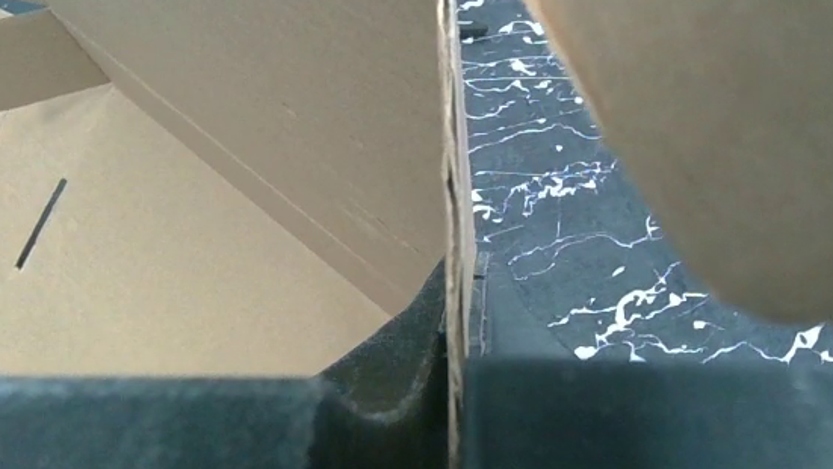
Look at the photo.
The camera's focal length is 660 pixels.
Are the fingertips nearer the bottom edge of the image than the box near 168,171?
yes

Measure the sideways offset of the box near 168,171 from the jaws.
left 6.2 in

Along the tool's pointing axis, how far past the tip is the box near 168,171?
5.3 in

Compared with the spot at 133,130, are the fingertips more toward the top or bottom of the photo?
bottom

